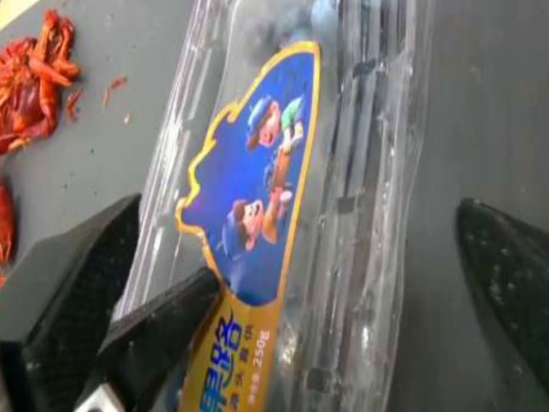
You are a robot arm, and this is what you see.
(1) Find the distance between the point at <448, 66> and the camera.
A. 63.3 centimeters
B. 132.8 centimeters
C. 14.4 centimeters
D. 30.2 centimeters
Solution: C
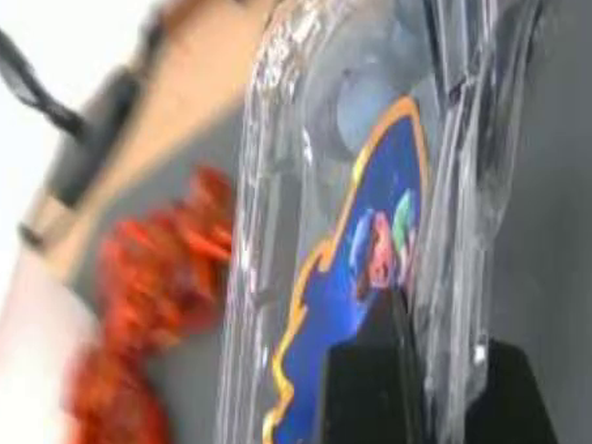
(2) Find the distance between the container located at <357, 161> and the camera.
A. 6.5 centimeters
B. 10.2 centimeters
C. 15.9 centimeters
Solution: C
